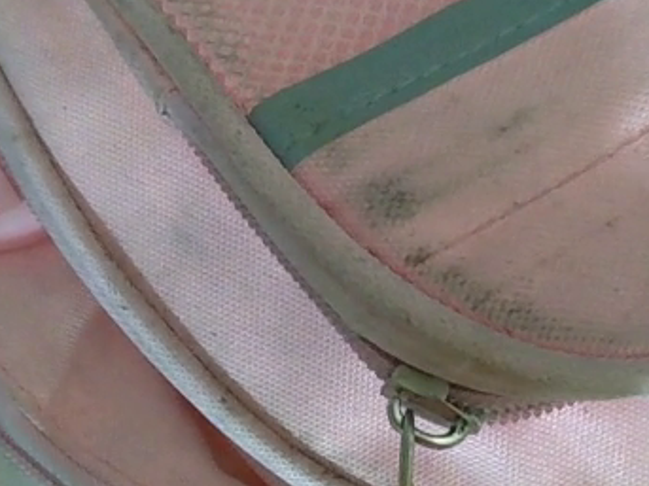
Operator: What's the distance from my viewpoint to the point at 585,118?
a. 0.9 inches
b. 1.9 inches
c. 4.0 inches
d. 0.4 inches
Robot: c
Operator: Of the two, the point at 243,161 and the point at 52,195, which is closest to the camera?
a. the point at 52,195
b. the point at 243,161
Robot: b
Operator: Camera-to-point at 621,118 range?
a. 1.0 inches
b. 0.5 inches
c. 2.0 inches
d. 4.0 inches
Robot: d
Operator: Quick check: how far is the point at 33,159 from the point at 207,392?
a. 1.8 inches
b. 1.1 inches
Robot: a
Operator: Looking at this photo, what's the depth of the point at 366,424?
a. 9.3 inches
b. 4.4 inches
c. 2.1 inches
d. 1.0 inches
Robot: b
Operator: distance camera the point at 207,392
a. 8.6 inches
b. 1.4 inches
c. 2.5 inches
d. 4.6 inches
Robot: d
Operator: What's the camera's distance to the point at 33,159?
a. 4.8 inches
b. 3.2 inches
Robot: a
